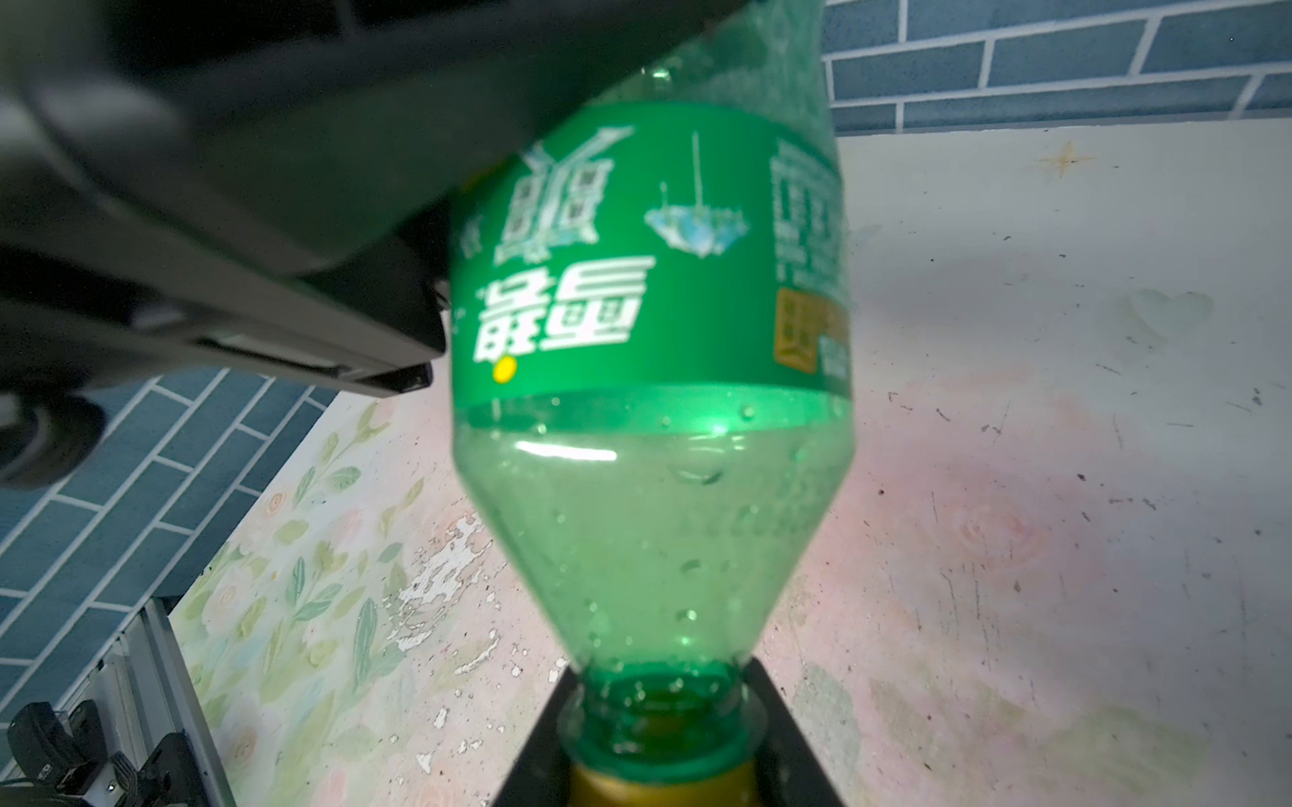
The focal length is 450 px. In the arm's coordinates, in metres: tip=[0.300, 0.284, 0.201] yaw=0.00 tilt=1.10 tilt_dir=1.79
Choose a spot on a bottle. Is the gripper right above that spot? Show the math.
Bottle: at (594, 321)
Spot straight below the gripper: (652, 682)
Offset right in the picture ≈ 0.022 m, ignoring height (the point only appears left of the landing spot because of the viewpoint)
Offset up in the picture ≈ 0.025 m
Picture right, in the arm's axes = (cos(yaw), sin(yaw)) = (cos(0.00), sin(0.00)) = (1.000, 0.000)
Picture up, in the arm's axes = (-sin(yaw), cos(yaw)) = (0.000, 1.000)
Move = offset right · picture right + offset up · picture up = 0.022 · (1.000, 0.000) + 0.025 · (0.000, 1.000) = (0.022, 0.025) m
New position = tip + move = (0.300, 0.284) + (0.022, 0.025) = (0.322, 0.309) m
Distance to move = √(0.022² + 0.025²) = 0.033 m
Lined up (within 0.02 m)? 0.033 ≥ 0.02, so no
